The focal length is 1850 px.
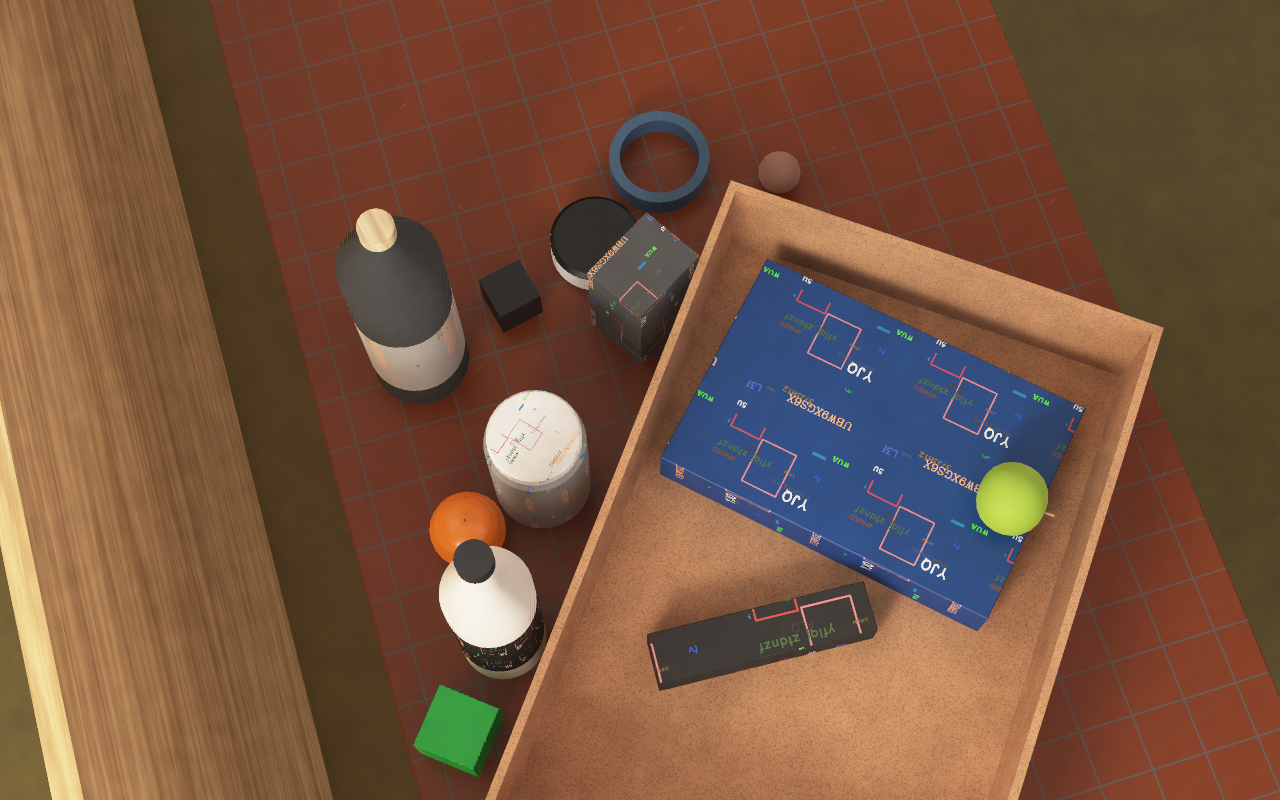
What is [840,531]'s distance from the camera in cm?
162.0

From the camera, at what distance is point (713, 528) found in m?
1.678

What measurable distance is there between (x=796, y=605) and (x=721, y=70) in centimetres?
54.9

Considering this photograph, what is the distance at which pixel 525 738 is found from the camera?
154.4 centimetres

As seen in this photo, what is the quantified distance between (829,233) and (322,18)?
22.35 inches

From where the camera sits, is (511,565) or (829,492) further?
(829,492)

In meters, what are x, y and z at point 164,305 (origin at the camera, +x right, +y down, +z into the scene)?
(-0.576, -0.115, 2.246)

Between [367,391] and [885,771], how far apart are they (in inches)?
22.96

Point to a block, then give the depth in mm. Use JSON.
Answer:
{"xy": [511, 296], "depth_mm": 1708}

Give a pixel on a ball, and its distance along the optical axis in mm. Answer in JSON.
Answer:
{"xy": [779, 172], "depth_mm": 1750}

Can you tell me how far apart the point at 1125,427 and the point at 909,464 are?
0.616 ft

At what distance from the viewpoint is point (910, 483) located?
1.633 meters

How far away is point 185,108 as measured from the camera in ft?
9.111

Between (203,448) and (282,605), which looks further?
(282,605)

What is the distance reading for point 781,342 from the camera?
167.5 centimetres

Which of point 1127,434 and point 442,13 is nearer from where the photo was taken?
point 1127,434

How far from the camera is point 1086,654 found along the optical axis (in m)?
1.644

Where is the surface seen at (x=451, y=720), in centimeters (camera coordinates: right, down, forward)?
(-16.0, 27.2, 157.3)

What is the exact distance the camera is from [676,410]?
67.46 inches
